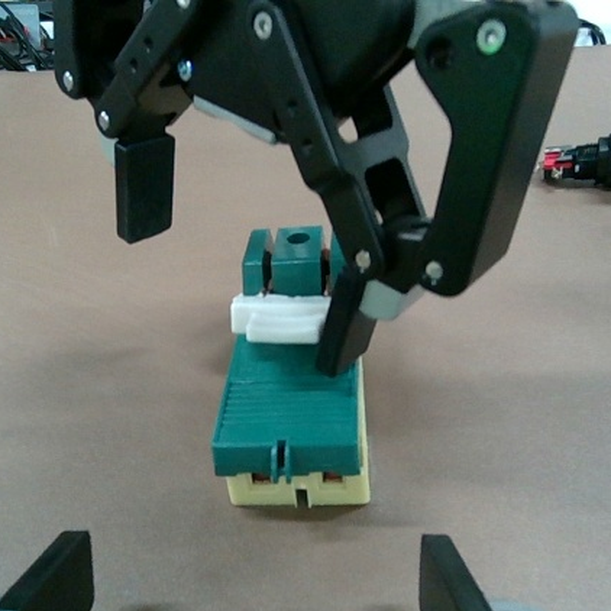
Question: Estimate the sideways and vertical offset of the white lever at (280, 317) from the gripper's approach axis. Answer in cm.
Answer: 0.7 cm right, 7.2 cm up

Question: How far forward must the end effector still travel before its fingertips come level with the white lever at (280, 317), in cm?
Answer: 2.4 cm

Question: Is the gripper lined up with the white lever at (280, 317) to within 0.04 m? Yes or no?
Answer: no

